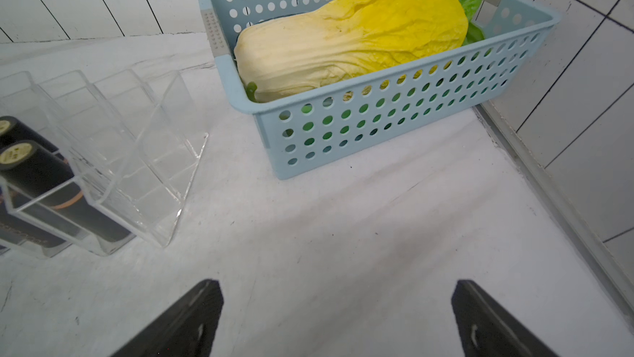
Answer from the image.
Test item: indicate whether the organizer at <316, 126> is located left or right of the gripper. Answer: left
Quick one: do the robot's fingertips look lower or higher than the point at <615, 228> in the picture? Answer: lower
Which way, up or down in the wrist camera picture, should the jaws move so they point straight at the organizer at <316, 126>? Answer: up
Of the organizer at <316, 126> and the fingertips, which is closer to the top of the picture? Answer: the organizer at <316, 126>
